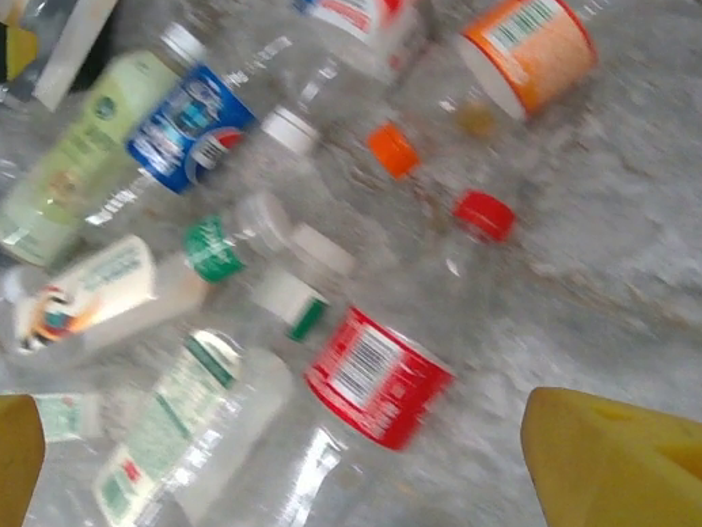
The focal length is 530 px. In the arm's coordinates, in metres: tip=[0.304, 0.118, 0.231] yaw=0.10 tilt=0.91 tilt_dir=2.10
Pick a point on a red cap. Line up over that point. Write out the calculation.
Red cap: pixel (479, 209)
Going straight down, the gripper lands at: (482, 412)
Gap right in the image ~ 0.019 m
Gap up in the image ~ 0.093 m
Image right, in the arm's axes = (cos(yaw), sin(yaw)) = (cos(0.10), sin(0.10)) = (0.995, 0.100)
Image up, in the arm's axes = (-sin(yaw), cos(yaw)) = (-0.100, 0.995)
Move = gap right * image right + gap up * image up = 0.019 * (0.995, 0.100) + 0.093 * (-0.100, 0.995) = (0.010, 0.094) m
Goal = tip + move = (0.304, 0.118) + (0.010, 0.094) = (0.314, 0.212) m
Length of the move = sqrt(0.010**2 + 0.094**2) = 0.095 m
Already lined up (within 0.02 m)? 0.095 >= 0.02, so no
